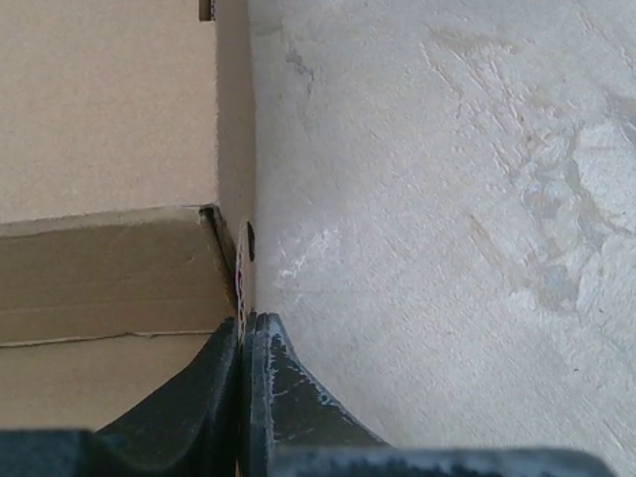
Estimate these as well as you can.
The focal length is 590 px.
Operator: Depth of the spot at (508,361) from the viewer?
Robot: Approximately 17 cm.
Operator: What's the depth of the spot at (574,112) in this frame?
Robot: Approximately 21 cm.
Operator: Camera-to-spot at (105,290) range?
Robot: Approximately 15 cm.
